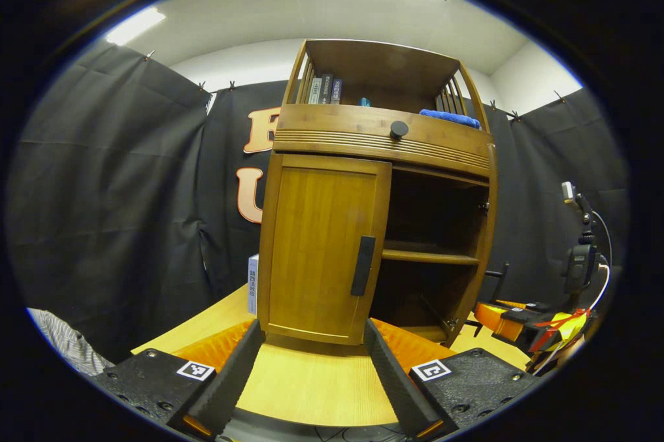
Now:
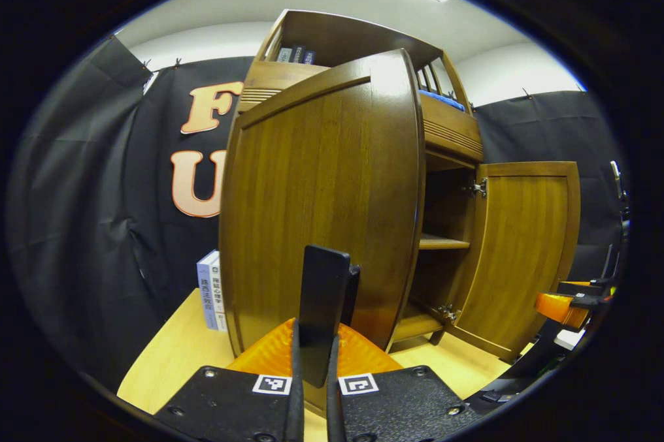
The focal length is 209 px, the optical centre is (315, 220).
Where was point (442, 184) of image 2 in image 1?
[464, 201]
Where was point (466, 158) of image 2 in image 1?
[478, 176]
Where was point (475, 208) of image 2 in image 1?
[486, 226]
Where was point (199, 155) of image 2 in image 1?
[259, 172]
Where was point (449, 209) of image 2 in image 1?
[471, 225]
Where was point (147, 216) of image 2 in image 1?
[214, 219]
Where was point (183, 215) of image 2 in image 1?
[246, 221]
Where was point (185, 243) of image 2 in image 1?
[246, 244]
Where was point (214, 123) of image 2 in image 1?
[270, 144]
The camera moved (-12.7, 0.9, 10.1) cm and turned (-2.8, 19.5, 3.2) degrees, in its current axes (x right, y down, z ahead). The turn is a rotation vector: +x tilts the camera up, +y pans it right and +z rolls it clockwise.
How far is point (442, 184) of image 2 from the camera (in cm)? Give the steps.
In image 1: (464, 201)
Lens distortion: too large to triangulate
Estimated depth ≈ 53.2 cm
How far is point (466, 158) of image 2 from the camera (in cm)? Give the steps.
In image 1: (478, 176)
Lens distortion: too large to triangulate
Estimated depth ≈ 37.8 cm
